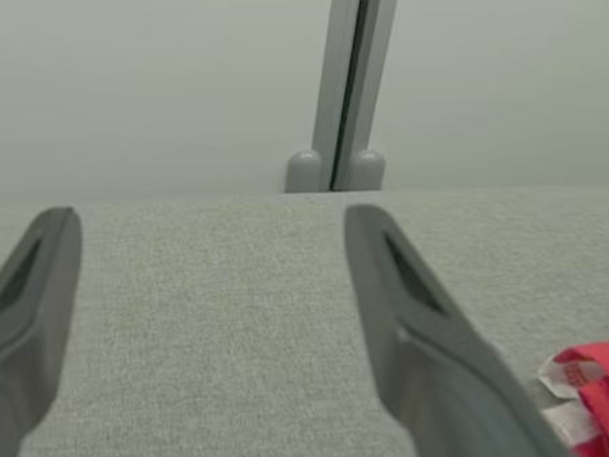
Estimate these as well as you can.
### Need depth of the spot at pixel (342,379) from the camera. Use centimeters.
27.5 centimeters

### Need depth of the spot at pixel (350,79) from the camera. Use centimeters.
73.8 centimeters

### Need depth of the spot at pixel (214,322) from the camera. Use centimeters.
29.6 centimeters

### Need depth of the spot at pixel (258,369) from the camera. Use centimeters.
27.3 centimeters

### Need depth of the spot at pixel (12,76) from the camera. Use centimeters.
62.4 centimeters

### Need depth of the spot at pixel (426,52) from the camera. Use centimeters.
72.3 centimeters

